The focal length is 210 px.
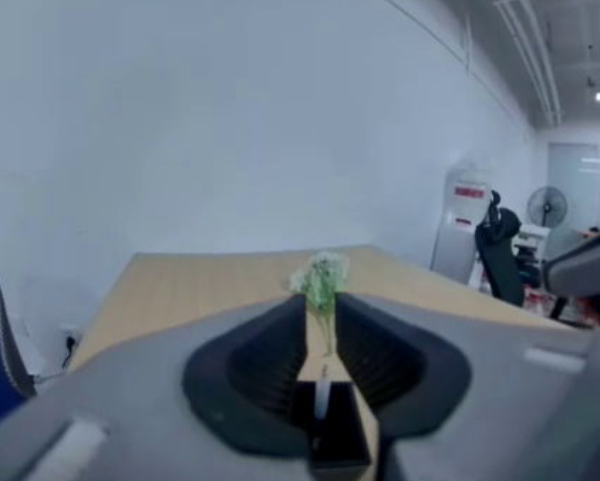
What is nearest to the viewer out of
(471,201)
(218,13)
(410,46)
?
(218,13)

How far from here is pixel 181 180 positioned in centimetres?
65.0

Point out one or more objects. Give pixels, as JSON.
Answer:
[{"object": "white marker", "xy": [320, 400]}, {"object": "pen holder", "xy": [340, 433]}]

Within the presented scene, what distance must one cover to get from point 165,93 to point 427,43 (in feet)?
5.025

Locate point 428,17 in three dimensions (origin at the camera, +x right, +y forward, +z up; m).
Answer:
(0.888, 0.799, 1.461)

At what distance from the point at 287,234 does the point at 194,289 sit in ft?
1.407

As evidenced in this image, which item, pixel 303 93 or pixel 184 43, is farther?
pixel 303 93

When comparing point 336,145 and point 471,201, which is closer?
point 336,145

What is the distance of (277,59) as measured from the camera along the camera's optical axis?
62.3cm

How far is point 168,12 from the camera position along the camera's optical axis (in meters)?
0.410

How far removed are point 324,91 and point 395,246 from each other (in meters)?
0.901

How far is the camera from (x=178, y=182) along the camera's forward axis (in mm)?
649

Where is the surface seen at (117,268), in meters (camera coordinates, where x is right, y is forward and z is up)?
(-0.637, 0.646, -0.128)

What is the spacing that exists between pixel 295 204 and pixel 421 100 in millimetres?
991

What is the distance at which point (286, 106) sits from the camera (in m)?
0.702

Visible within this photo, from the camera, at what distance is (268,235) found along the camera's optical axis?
0.838m

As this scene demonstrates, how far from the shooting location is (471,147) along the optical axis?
1.293 meters

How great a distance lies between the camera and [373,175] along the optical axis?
95.9 cm
